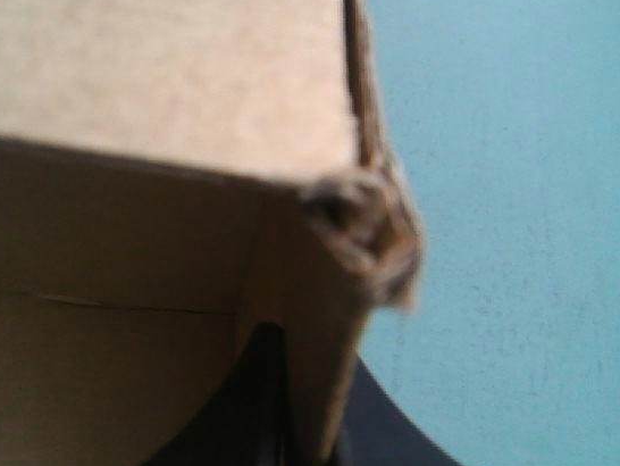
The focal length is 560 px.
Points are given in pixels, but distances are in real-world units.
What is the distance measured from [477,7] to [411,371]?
25.9 cm

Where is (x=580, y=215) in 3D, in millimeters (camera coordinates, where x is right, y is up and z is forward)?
(161, 11, 341)

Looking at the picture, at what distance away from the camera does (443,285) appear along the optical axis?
304mm

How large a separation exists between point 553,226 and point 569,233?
0.010m

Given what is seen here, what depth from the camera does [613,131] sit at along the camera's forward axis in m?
0.373

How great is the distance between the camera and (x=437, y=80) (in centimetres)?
35.9

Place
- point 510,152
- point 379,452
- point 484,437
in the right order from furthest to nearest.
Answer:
point 510,152
point 484,437
point 379,452

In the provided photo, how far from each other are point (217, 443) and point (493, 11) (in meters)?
0.393

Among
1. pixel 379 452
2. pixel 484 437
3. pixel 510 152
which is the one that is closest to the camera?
pixel 379 452

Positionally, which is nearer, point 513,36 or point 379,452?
point 379,452

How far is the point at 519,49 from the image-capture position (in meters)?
0.385

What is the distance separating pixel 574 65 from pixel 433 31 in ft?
0.332

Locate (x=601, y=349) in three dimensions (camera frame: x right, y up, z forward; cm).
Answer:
(15.5, -6.2, 31.0)

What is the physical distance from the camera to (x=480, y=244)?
31.9cm

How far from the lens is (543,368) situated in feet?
0.980

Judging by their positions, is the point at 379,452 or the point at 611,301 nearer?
the point at 379,452

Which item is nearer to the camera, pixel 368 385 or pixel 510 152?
pixel 368 385

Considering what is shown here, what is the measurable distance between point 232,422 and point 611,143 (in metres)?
0.363

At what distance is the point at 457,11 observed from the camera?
387 mm

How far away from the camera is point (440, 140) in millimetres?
342

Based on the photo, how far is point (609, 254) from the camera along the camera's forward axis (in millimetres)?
335

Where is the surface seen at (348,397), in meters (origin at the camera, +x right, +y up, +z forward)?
(0.006, -0.025, 0.087)

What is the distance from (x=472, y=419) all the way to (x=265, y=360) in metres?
0.212
